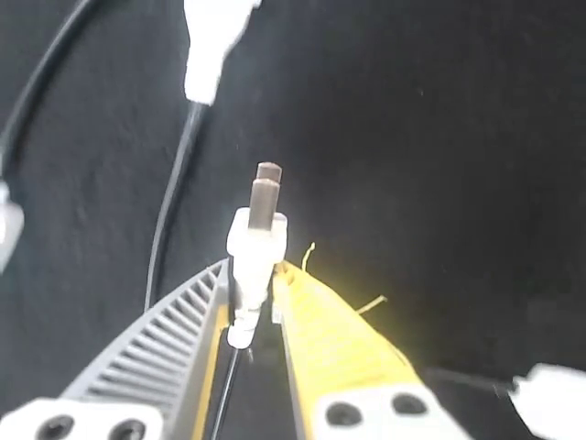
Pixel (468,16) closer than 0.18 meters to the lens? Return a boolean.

true

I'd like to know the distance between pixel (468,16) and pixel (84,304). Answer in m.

I'd say 0.171 meters.

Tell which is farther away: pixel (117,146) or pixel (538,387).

Pixel (538,387).

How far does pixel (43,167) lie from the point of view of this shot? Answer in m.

I'd say 0.145 meters.

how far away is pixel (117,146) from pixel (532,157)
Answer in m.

0.144 meters or so.

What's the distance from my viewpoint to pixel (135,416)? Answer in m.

It's roughly 0.070 meters from the lens.

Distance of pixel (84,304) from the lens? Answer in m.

Maybe 0.166 meters.

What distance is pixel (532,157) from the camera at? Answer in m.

Maybe 0.148 meters.

